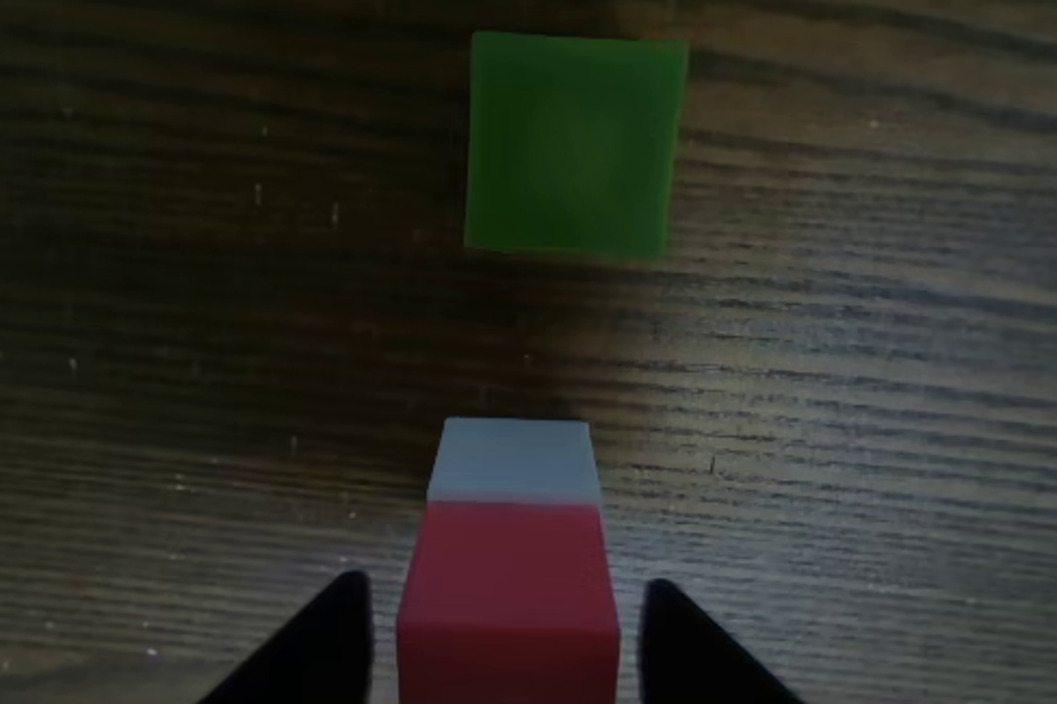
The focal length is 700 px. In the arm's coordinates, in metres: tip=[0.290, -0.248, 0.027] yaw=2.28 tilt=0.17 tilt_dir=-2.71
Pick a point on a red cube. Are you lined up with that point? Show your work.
Red cube: at (507, 642)
Spot straight below the gripper: (497, 621)
Error right in the picture ≈ 0.001 m
Error up in the picture ≈ 0.009 m (measured parallel to the ground, though from here the point appears below the landing spot)
Picture right, in the arm's axes = (cos(yaw), sin(yaw)) = (cos(2.28), sin(2.28)) = (-0.651, 0.759)
Picture up, in the arm's axes = (-sin(yaw), cos(yaw)) = (-0.759, -0.651)
Move = error right · picture right + error up · picture up = 0.001 · (-0.651, 0.759) + 0.009 · (-0.759, -0.651) = (-0.007, -0.005) m
Goal = tip + move = (0.290, -0.248) + (-0.007, -0.005) = (0.283, -0.253) m
Distance to move = √((-0.007)² + (-0.005)²) = 0.009 m
Lined up (within 0.02 m)? 0.009 < 0.02, so yes
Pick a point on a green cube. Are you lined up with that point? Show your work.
Green cube: at (577, 144)
Spot straight below the gripper: (497, 621)
Error right in the picture ≈ 0.010 m
Error up in the picture ≈ 0.062 m
Picture right, in the arm's axes = (cos(yaw), sin(yaw)) = (cos(2.28), sin(2.28)) = (-0.651, 0.759)
Picture up, in the arm's axes = (-sin(yaw), cos(yaw)) = (-0.759, -0.651)
Move = error right · picture right + error up · picture up = 0.010 · (-0.651, 0.759) + 0.062 · (-0.759, -0.651) = (-0.054, -0.033) m
Goal = tip + move = (0.290, -0.248) + (-0.054, -0.033) = (0.236, -0.281) m
Distance to move = √((-0.054)² + (-0.033)²) = 0.063 m
Lined up (within 0.02 m)? 0.063 ≥ 0.02, so no
